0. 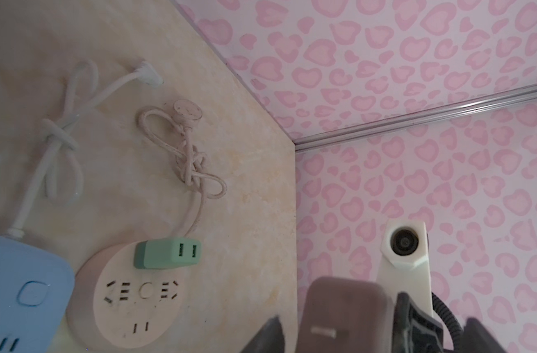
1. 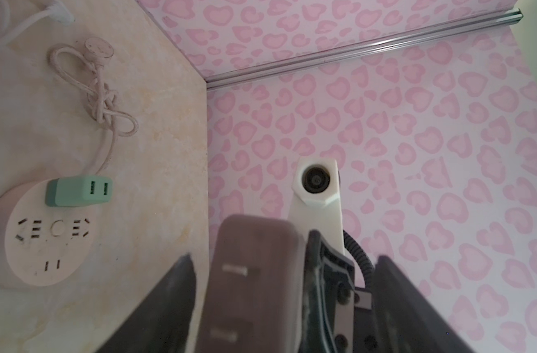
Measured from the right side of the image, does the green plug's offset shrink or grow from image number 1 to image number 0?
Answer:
shrink
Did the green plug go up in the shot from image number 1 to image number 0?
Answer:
no
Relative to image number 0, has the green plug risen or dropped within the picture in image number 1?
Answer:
risen
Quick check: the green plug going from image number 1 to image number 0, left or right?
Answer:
right
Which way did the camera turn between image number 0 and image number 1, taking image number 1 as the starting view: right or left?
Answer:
left
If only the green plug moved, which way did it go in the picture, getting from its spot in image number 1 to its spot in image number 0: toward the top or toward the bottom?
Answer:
toward the bottom
